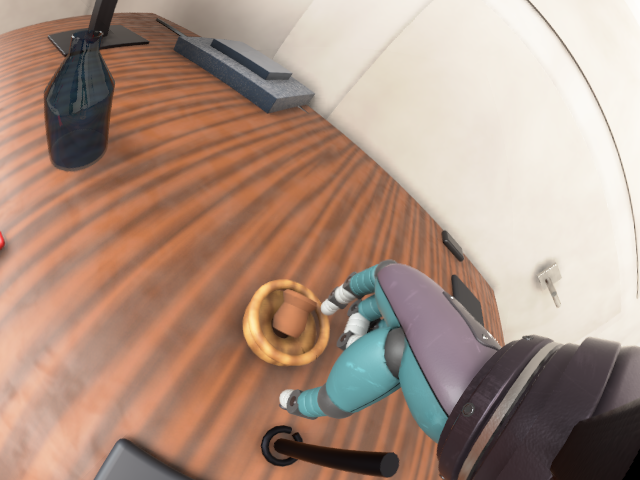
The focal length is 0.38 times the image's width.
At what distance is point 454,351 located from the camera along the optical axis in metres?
0.066

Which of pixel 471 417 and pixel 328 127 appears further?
pixel 328 127

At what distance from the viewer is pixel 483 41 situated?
41.2 centimetres

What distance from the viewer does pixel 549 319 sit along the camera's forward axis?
2.656ft

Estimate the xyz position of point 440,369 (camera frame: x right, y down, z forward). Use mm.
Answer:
(38, 41, 64)

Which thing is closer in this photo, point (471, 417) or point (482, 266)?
point (471, 417)

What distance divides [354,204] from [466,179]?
0.446m

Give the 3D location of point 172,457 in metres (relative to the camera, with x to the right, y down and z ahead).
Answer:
(-0.116, 0.172, 0.114)

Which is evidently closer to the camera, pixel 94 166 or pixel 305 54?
pixel 94 166

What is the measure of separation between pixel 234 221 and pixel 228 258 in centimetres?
5.5

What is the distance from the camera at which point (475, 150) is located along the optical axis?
0.606 meters

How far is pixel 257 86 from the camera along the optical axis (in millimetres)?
473

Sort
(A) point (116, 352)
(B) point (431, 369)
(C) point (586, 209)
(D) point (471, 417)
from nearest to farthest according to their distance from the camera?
1. (D) point (471, 417)
2. (B) point (431, 369)
3. (A) point (116, 352)
4. (C) point (586, 209)

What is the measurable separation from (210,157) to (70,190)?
20.6 cm

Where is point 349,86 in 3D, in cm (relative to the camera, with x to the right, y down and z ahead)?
(8.9, -46.4, 64.0)

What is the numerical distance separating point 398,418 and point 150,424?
28.9 cm

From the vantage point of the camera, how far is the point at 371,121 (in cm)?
67.3

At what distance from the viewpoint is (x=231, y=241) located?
273 millimetres

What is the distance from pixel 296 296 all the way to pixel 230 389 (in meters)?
0.107

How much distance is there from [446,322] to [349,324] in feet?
0.319

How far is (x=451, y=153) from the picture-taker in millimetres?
641

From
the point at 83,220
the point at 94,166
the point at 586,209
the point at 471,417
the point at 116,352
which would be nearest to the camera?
the point at 471,417

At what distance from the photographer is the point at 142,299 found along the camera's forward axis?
0.580ft
